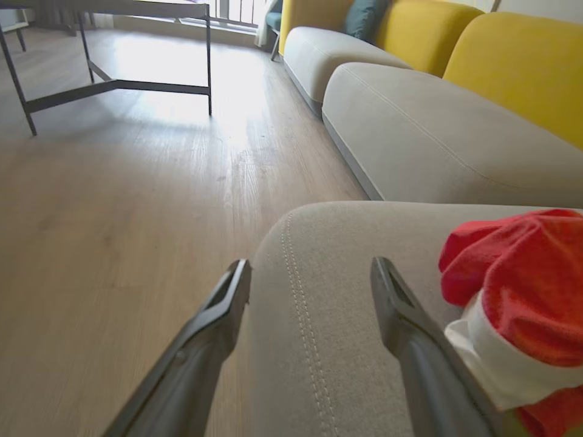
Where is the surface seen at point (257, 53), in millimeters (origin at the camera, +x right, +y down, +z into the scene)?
(-300, -1450, 2648)

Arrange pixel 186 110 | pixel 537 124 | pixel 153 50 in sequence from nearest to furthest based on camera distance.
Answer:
pixel 537 124, pixel 186 110, pixel 153 50

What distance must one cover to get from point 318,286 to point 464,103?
0.900m

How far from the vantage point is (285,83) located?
80.46 inches

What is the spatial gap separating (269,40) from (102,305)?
9.668 feet

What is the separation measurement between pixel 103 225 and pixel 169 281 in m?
0.266

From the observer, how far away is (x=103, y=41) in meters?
2.322

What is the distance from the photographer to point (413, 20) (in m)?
1.592

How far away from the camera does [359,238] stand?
1.052ft

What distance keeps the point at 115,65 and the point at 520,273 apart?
226.8 cm

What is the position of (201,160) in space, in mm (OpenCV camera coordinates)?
(-322, -208, 1097)

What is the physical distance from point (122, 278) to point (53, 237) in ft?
0.766

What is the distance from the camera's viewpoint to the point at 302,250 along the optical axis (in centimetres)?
31.9

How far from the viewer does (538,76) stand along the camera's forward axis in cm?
92.7

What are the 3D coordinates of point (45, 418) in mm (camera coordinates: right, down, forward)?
(-366, 298, 447)

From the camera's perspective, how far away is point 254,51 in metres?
2.716

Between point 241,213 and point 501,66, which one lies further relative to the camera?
point 501,66

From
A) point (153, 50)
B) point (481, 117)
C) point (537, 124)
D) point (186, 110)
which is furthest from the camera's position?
point (153, 50)

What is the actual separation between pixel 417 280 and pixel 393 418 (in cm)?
12.1

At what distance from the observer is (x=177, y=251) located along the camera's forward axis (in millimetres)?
744

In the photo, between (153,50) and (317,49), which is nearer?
(317,49)

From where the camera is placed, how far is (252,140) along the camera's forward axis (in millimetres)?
1283

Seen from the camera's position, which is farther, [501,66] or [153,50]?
[153,50]
